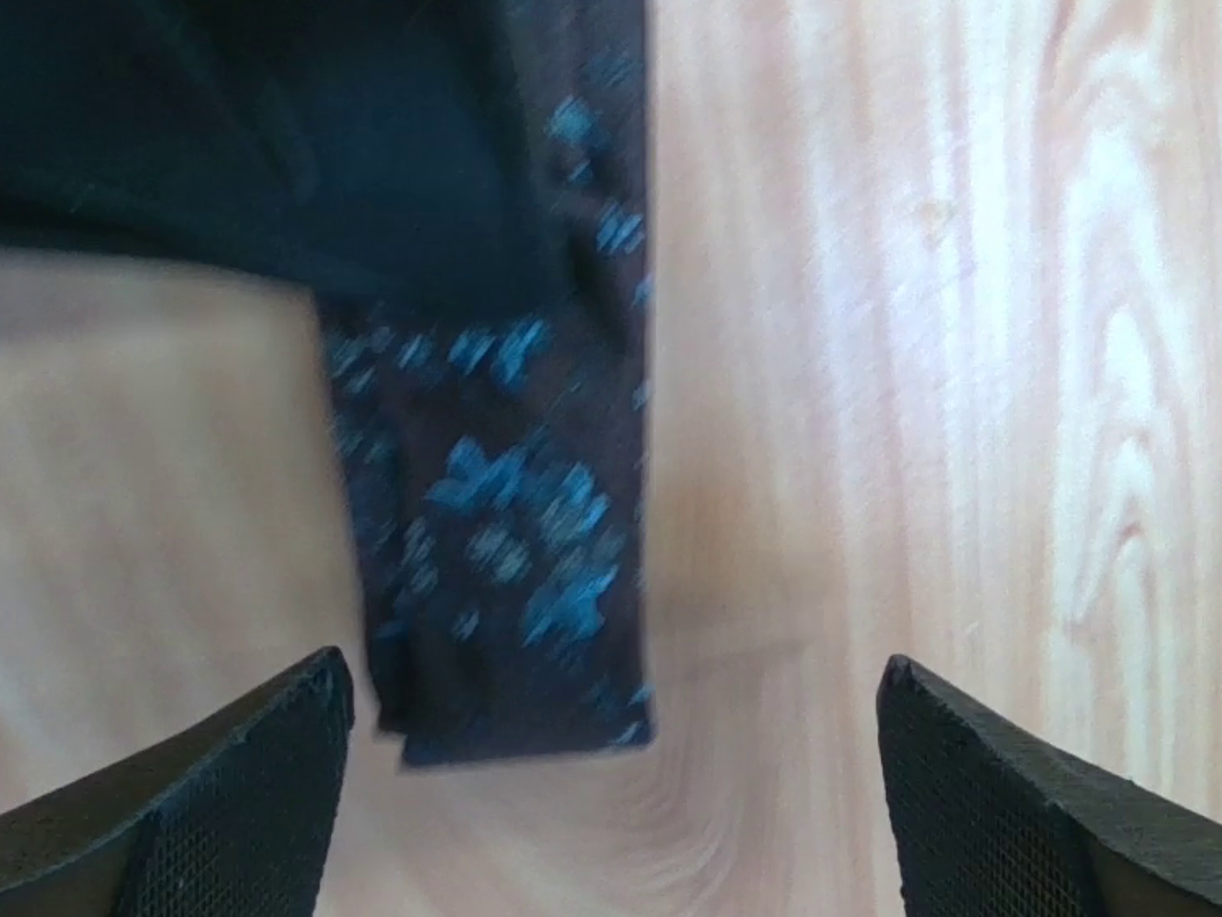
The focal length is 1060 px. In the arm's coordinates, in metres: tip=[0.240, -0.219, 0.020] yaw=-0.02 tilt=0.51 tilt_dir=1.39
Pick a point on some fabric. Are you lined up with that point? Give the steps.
Fabric: pixel (338, 119)
Where the gripper would land: (613, 683)
Gap right in the image ≈ -0.026 m
Gap up in the image ≈ 0.073 m
Image right, in the arm's axes = (cos(yaw), sin(yaw)) = (cos(-0.02), sin(-0.02)) = (1.000, -0.020)
Image up, in the arm's axes = (-sin(yaw), cos(yaw)) = (0.020, 1.000)
Move = gap right · image right + gap up · image up = -0.026 · (1.000, -0.020) + 0.073 · (0.020, 1.000) = (-0.025, 0.074) m
New position = tip + move = (0.240, -0.219) + (-0.025, 0.074) = (0.215, -0.145) m
Distance to move = √((-0.025)² + 0.074²) = 0.078 m
Lined up (within 0.02 m)? 0.078 ≥ 0.02, so no
